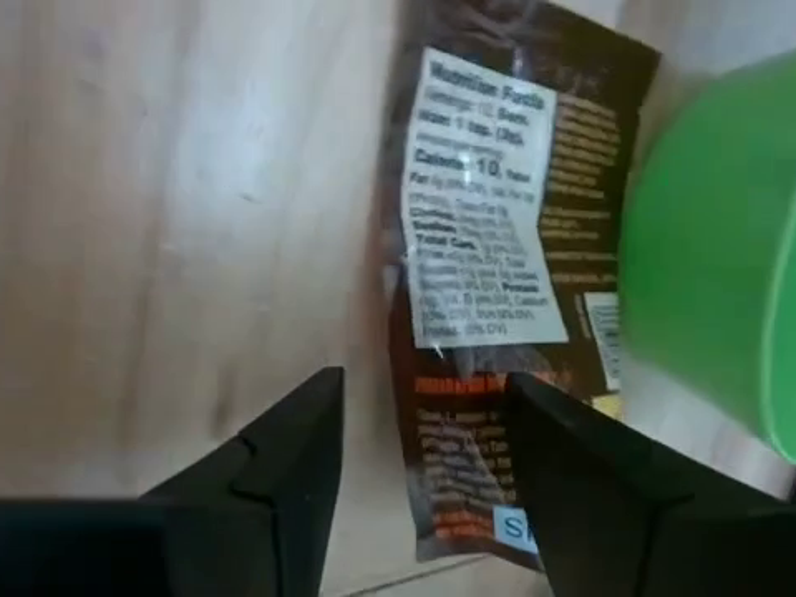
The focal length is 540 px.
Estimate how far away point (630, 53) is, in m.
0.138
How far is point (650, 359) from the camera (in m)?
0.164
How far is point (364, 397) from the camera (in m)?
0.121
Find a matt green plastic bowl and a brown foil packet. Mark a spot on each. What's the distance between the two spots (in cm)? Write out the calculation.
Matt green plastic bowl: at (775, 249), depth ~ 11.0 cm
Brown foil packet: at (511, 299), depth ~ 11.9 cm
Offset across the image ~ 5.4 cm
Depth offset = 11.9 - 11.0 = 0.9 cm
Total distance = sqrt(offset across the image**2 + depth offset**2) = sqrt(5.4**2 + 0.9**2) = 5.5 cm
